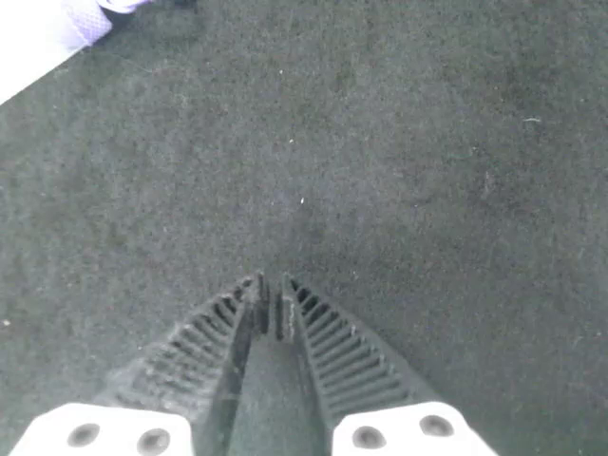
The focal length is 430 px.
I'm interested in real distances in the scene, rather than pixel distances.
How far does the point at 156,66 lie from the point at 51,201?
0.185 ft

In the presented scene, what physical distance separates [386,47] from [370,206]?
0.176 feet

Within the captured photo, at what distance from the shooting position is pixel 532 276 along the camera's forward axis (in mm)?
137

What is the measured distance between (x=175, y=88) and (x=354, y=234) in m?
0.08

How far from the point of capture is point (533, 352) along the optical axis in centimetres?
13.6

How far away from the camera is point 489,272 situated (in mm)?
137

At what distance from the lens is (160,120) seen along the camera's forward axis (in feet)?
0.47

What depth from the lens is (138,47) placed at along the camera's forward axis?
0.14m

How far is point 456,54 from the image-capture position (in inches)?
5.72

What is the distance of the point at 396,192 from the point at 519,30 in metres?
0.07

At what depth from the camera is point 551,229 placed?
0.477ft

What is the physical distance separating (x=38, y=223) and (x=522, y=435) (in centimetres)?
16.8

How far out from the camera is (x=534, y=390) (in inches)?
5.31

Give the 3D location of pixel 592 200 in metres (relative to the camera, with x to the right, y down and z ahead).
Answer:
(0.099, -0.008, 0.145)

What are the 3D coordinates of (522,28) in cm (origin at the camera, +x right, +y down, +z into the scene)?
(7.8, -6.8, 15.0)

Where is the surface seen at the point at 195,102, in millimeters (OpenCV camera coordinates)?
(-34, -40, 143)

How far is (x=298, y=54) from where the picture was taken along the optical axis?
145 mm

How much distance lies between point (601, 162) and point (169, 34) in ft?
0.50
